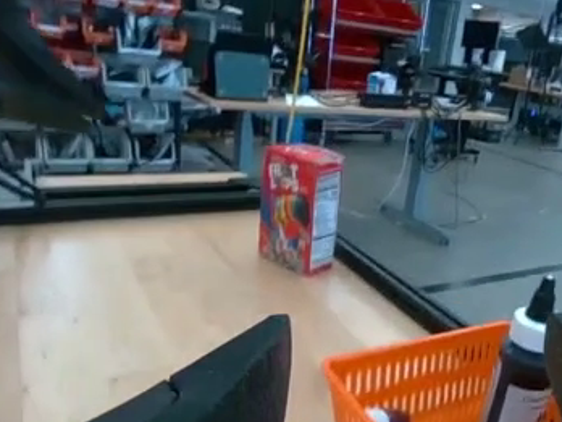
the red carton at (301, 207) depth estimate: 51 cm
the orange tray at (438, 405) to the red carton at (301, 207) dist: 24 cm
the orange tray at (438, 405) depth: 33 cm
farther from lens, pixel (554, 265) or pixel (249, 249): Pixel (554, 265)
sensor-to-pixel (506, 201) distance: 397 cm
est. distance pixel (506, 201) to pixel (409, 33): 217 cm
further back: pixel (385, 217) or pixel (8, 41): Pixel (385, 217)
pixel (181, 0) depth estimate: 219 cm
